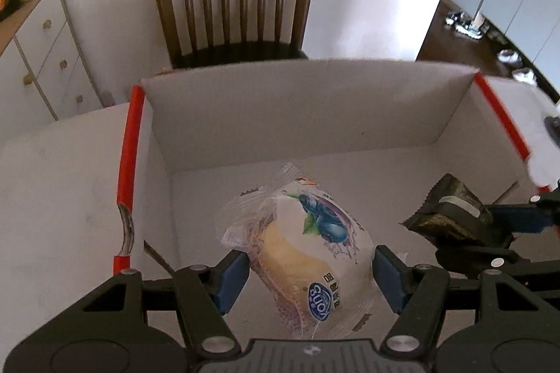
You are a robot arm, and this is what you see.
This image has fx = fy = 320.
Identify the one closer to the camera: the white blueberry-print bread packet or the white table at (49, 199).
white blueberry-print bread packet
Please check if the white blueberry-print bread packet's width goes beyond 2.4 centimeters.
Yes.
Which is nearer to the camera, would you say: the open white cardboard box or the brown wooden chair?
open white cardboard box
